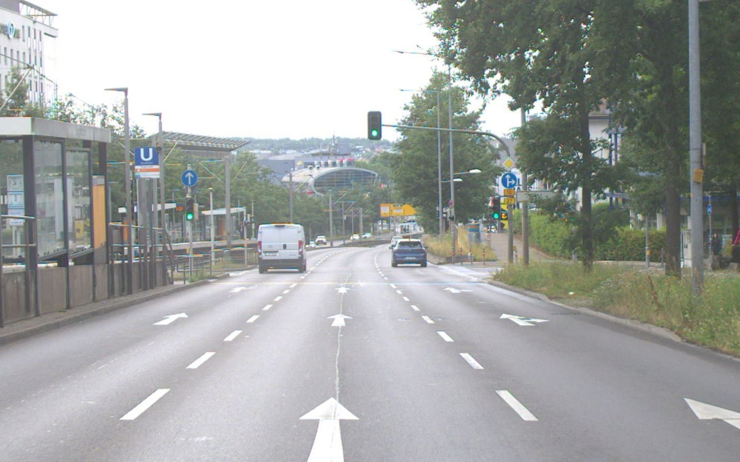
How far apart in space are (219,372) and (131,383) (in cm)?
190

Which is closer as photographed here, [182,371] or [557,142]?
[182,371]

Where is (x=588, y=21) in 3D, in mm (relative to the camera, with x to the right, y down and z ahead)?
(4361, -4162, 36576)

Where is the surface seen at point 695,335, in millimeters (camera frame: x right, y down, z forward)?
(4741, 1510, 26653)

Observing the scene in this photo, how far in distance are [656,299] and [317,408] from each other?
60.8 feet

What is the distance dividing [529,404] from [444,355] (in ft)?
22.7

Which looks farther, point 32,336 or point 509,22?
point 509,22

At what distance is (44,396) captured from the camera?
16936 mm

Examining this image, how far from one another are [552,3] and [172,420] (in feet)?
70.5

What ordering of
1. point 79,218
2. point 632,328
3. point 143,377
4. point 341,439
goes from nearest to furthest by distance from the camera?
point 341,439 < point 143,377 < point 632,328 < point 79,218

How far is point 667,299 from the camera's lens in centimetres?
3146

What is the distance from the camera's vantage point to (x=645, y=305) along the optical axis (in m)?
32.6

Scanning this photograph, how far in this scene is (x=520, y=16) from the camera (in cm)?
3514

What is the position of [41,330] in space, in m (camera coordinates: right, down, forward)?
(-4.89, 1.47, 27.25)

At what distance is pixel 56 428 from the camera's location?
14.1 meters

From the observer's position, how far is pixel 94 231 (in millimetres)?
39222

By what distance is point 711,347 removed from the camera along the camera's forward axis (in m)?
24.7

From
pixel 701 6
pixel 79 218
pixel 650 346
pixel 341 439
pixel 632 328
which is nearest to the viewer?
pixel 341 439

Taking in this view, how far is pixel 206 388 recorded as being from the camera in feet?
58.8

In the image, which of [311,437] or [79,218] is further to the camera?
[79,218]

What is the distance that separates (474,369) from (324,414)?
5538 millimetres

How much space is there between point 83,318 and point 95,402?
1496cm

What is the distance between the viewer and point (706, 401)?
1681cm
